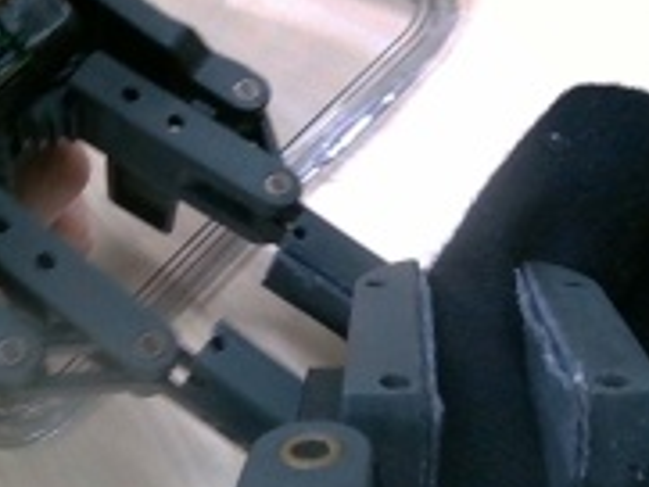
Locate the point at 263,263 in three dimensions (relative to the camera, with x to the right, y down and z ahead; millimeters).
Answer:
(-17, 6, 224)

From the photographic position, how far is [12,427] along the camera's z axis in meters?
0.229

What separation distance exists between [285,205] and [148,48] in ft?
0.142

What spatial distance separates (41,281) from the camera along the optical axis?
13.9 centimetres

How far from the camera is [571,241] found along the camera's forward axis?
0.306 ft

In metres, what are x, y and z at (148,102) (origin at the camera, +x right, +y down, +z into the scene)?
(-0.035, -0.028, 0.161)

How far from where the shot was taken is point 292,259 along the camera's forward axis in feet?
0.519

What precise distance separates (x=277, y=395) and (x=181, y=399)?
19mm

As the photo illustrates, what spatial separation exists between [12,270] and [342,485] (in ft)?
0.315

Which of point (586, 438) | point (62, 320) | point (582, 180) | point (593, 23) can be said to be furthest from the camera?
point (593, 23)

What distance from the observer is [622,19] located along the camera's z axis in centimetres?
21.0

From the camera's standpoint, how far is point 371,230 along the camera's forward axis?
21.1 cm

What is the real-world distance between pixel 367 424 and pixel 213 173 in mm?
98

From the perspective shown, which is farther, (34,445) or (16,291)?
(34,445)

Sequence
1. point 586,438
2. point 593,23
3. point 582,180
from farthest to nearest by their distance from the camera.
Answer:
point 593,23, point 582,180, point 586,438

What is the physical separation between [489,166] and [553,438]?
5.32 inches

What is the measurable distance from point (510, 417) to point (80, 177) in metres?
0.138

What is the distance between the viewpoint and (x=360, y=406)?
0.229 ft

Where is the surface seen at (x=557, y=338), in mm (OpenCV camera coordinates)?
(24, 10, 78)

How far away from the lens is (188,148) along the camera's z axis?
15.9 centimetres

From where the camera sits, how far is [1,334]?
5.28 inches

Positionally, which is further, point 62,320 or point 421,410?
point 62,320
